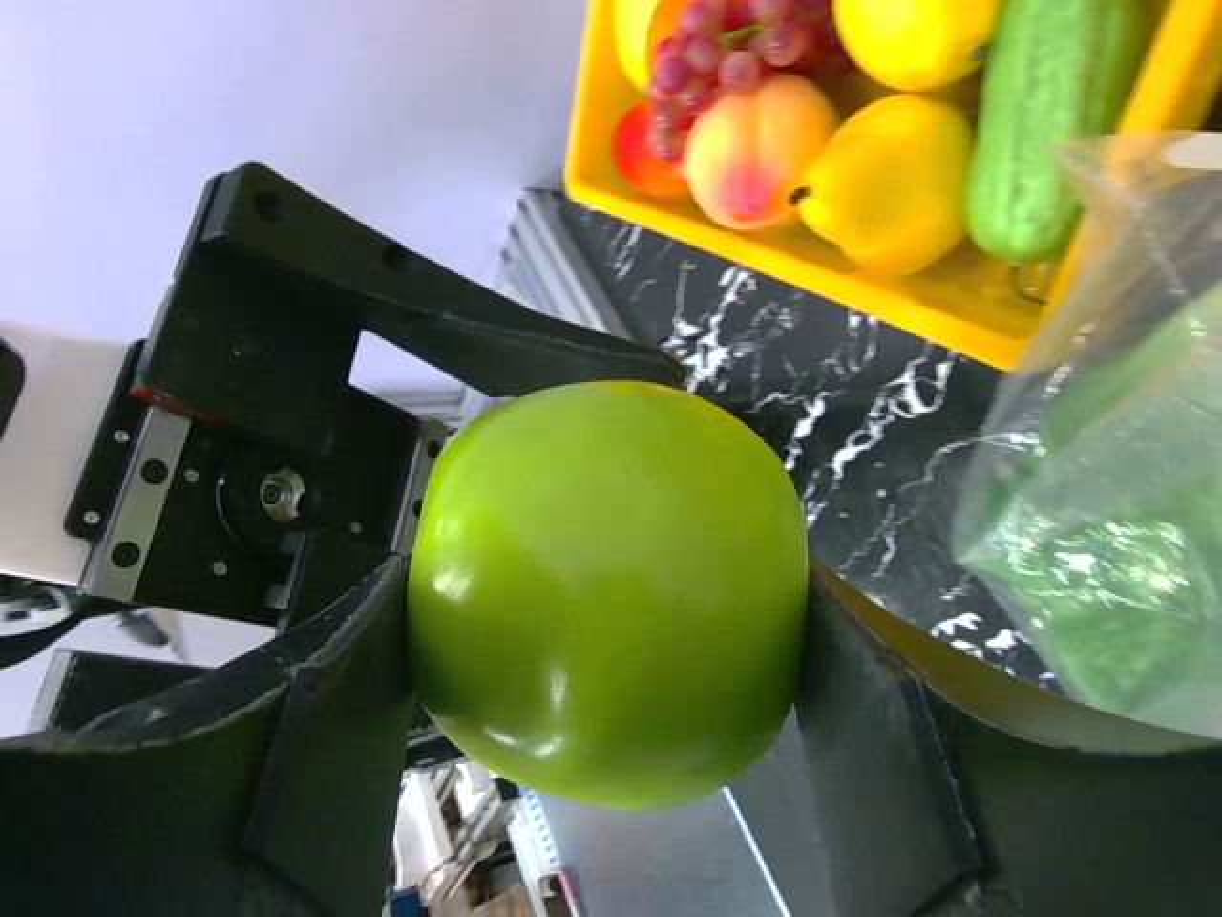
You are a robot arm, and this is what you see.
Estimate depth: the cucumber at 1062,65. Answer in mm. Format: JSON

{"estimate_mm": 262}

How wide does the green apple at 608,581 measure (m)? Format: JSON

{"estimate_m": 0.063}

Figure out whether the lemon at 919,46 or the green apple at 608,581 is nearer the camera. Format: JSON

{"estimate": "green apple"}

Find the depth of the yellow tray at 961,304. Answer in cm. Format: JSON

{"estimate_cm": 30.9}

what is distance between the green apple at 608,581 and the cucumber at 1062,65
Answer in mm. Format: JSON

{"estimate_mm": 271}

